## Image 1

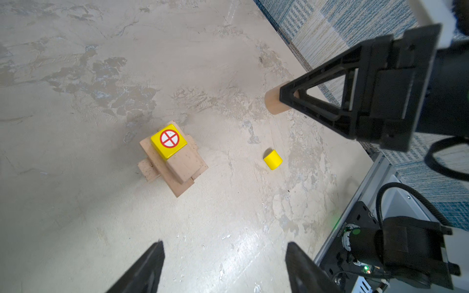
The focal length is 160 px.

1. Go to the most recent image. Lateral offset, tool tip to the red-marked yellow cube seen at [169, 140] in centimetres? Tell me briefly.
Best guess: 6.1 centimeters to the left.
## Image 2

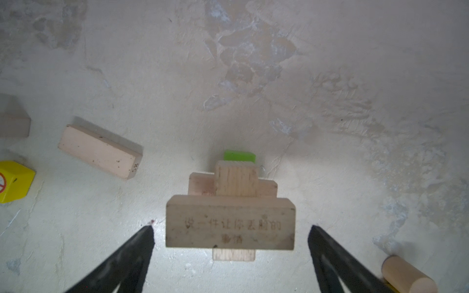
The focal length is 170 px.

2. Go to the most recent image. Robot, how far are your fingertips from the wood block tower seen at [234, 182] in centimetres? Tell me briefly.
It's 3.0 centimeters.
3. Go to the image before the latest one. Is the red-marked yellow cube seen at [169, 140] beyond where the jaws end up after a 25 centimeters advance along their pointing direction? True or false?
False.
